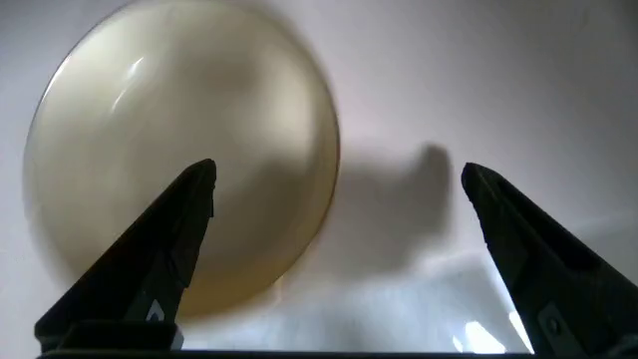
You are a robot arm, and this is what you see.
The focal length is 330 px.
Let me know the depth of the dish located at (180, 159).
The range from the camera to the dish located at (180, 159) is 6.4 in.
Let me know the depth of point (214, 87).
The range from the camera to point (214, 87) is 6.2 in.
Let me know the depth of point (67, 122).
The range from the camera to point (67, 122) is 6.1 in.
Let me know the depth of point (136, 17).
The range from the camera to point (136, 17) is 5.8 in.
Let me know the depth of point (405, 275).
The range from the camera to point (405, 275) is 5.5 in.
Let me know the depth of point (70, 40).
The range from the camera to point (70, 40) is 6.8 in.
